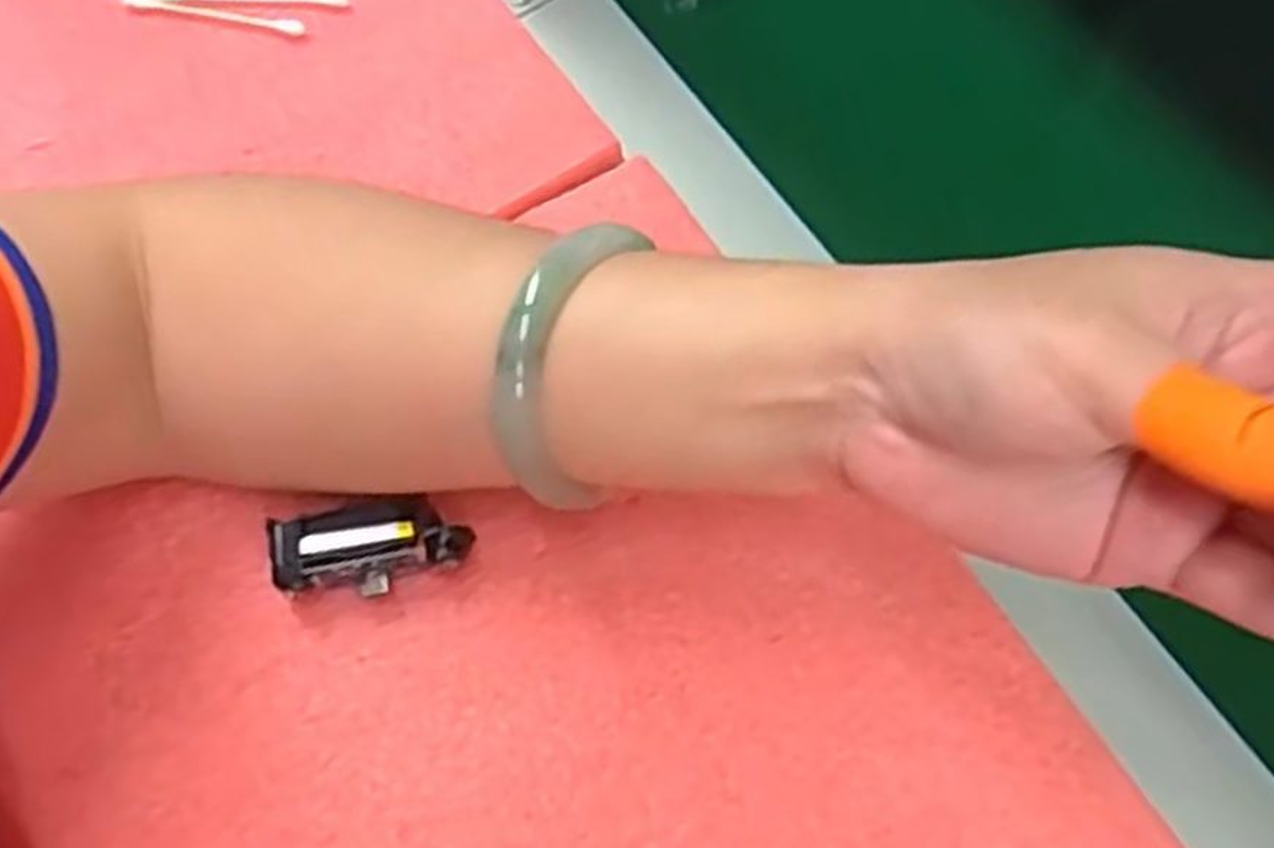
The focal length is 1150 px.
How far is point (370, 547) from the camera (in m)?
0.307
